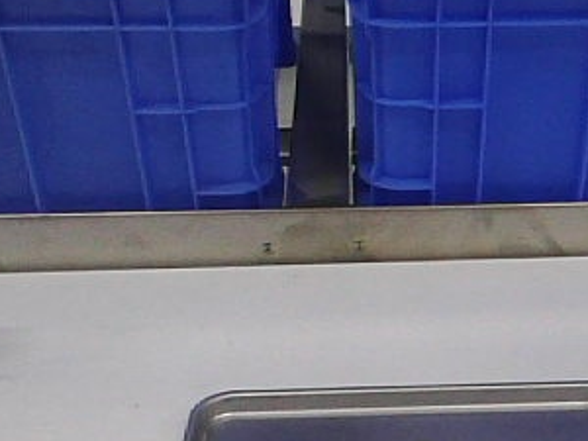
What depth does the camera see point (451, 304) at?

I'd estimate 546 mm.

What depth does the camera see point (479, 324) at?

I'd estimate 524 mm.

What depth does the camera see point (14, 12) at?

I'd estimate 546 mm.

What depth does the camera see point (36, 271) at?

I'd estimate 619 mm.

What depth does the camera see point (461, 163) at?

I'd estimate 585 mm.

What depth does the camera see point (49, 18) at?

I'd estimate 546 mm.

